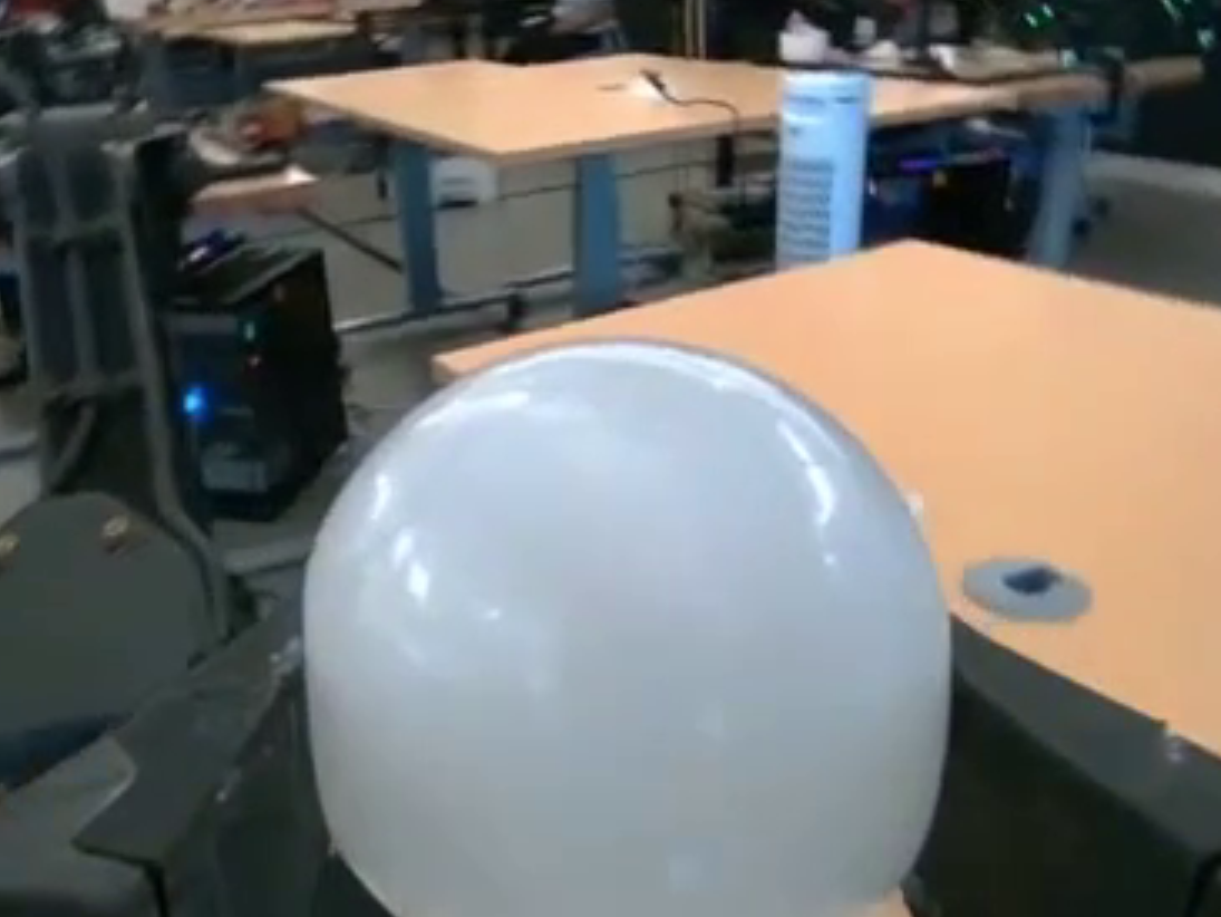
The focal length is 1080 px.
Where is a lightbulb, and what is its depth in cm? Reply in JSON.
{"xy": [630, 610], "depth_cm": 7.5}
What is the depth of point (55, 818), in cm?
6.6
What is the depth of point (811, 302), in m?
1.04
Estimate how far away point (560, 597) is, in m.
0.08
